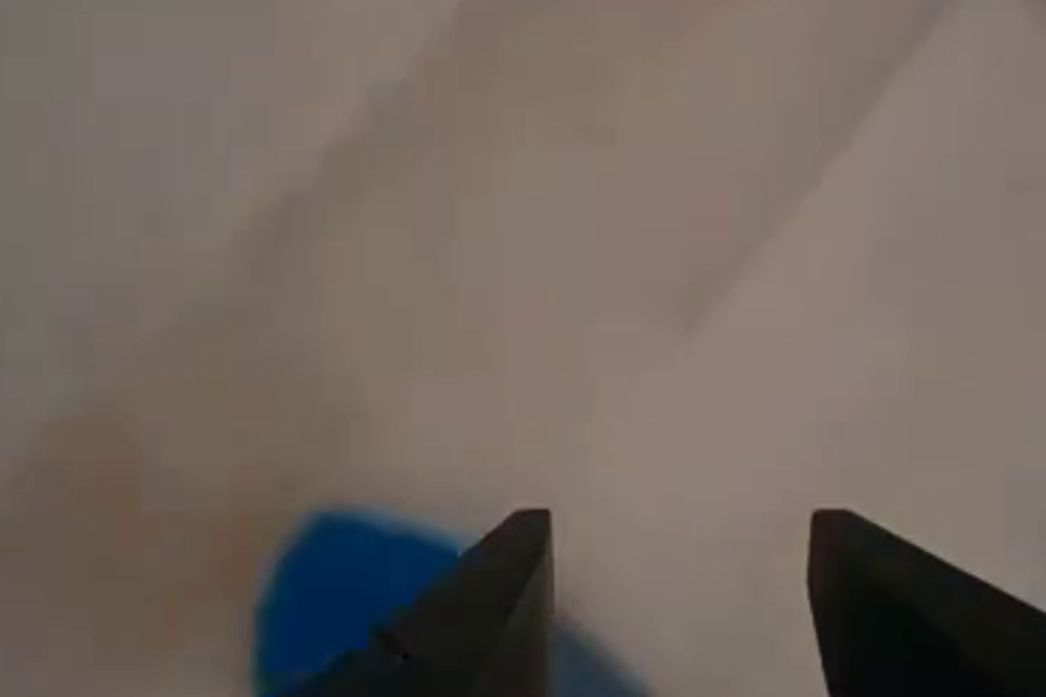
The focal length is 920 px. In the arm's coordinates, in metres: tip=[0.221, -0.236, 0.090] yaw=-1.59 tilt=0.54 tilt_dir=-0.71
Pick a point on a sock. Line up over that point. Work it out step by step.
Sock: at (345, 598)
Going straight down, the gripper lands at: (490, 509)
Error right in the image ~ -0.031 m
Error up in the image ~ -0.018 m
Image right, in the arm's axes = (cos(yaw), sin(yaw)) = (cos(-1.59), sin(-1.59)) = (-0.019, -1.000)
Image up, in the arm's axes = (-sin(yaw), cos(yaw)) = (1.000, -0.019)
Move = error right * image right + error up * image up = -0.031 * (-0.019, -1.000) + (-0.018) * (1.000, -0.019) = (-0.017, 0.031) m
Goal = tip + move = (0.221, -0.236) + (-0.017, 0.031) = (0.204, -0.205) m
Length of the move = sqrt((-0.017)**2 + 0.031**2) = 0.035 m
Lined up to begin with (within 0.02 m)? 0.035 >= 0.02, so no
